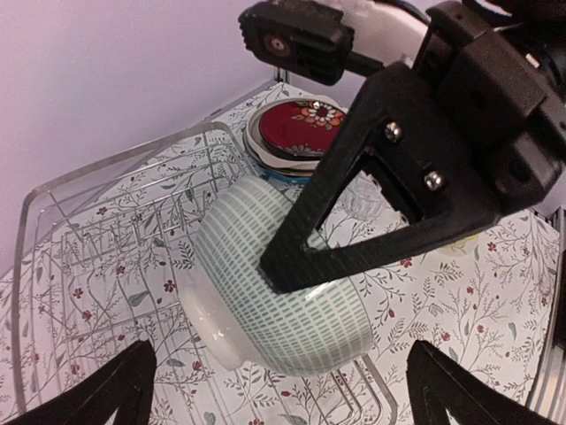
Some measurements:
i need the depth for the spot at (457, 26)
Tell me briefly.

I'd say 2.7 in.

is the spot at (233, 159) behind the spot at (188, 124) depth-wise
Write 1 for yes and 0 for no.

0

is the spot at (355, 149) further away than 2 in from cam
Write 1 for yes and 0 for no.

1

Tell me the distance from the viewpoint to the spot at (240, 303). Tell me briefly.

I'd estimate 4.2 in.

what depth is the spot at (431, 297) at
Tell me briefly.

13.7 in from the camera.

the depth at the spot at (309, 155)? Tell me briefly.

It's about 17.3 in away.

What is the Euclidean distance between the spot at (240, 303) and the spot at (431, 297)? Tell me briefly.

Roughly 13.0 in.

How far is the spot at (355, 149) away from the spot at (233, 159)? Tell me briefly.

Just about 16.9 in.

